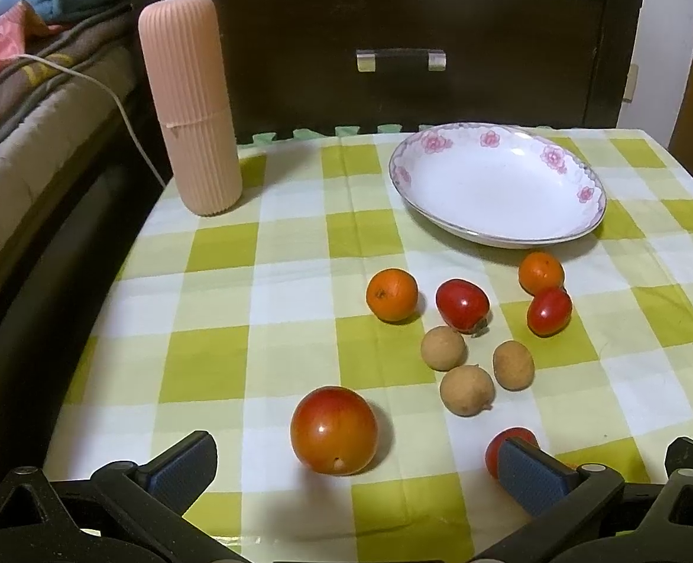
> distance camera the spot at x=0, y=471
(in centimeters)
18.3 cm
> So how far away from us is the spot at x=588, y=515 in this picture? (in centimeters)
6.6 cm
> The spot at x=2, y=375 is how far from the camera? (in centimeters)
20.9 cm
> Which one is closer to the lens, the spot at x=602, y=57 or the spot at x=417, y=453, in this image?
the spot at x=417, y=453
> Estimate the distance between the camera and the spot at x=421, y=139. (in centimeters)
39.4 cm
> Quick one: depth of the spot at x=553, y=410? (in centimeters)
22.9 cm
